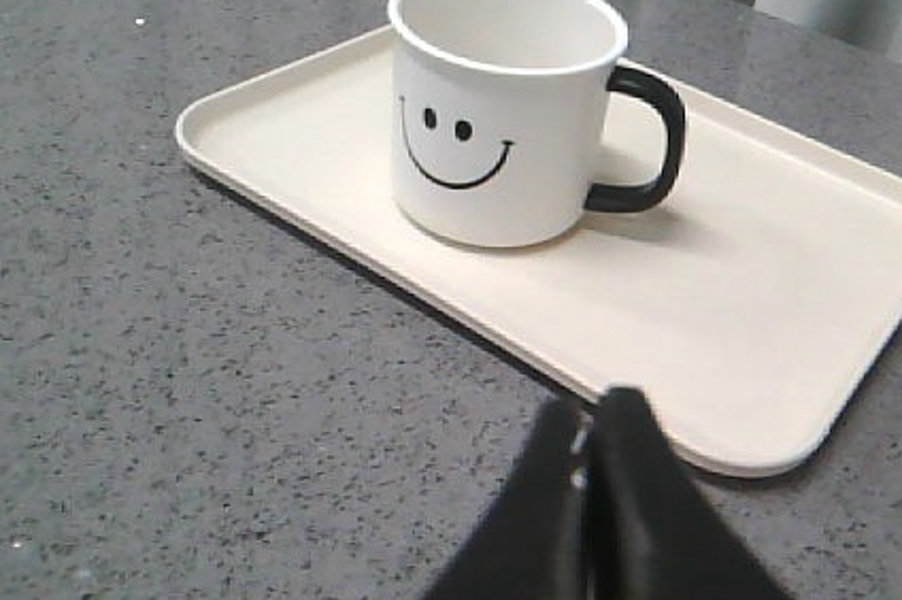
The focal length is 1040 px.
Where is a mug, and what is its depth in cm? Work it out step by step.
Position in the image: (539, 94)
Edge pixels: (392, 109), (681, 102)
Span in the image = √((681 − 392)² + (109 − 102)²) = 289 px
Actual span ≈ 11.3 cm
Distance from the camera = focal length × actual span ÷ span in the image = 1040 × 11.3 ÷ 289 = 40.7 cm
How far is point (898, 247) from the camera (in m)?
0.473
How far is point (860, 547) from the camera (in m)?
0.334
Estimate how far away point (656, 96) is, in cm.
40.9
